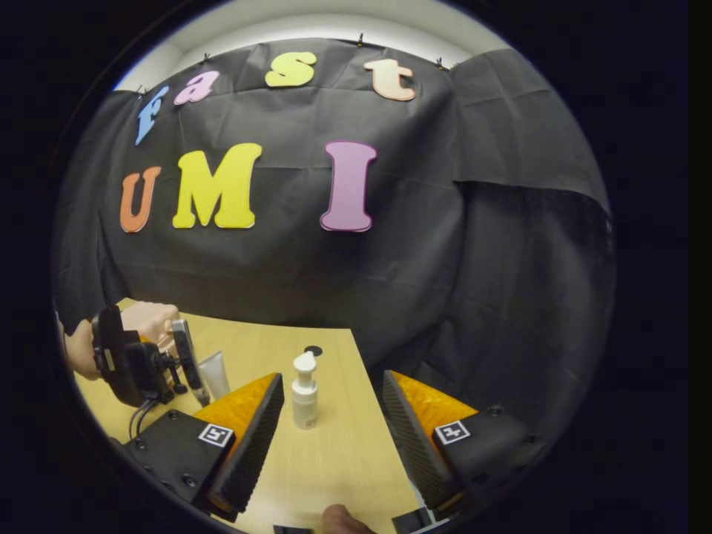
Of the surface at (251, 262) and the surface at (379, 365), the shallower in depth is the surface at (251, 262).
The straight-line distance between the surface at (410, 266) and the surface at (519, 170) is 21.1 inches.
distance from the surface at (251, 262) to the surface at (294, 157) is roughly 15.8 inches
Measured from the camera, the farther of the surface at (491, 342) and the surface at (519, 170) is the surface at (491, 342).
The Euclidean distance from the surface at (250, 144) to the surface at (491, 342) measures 43.0 inches.
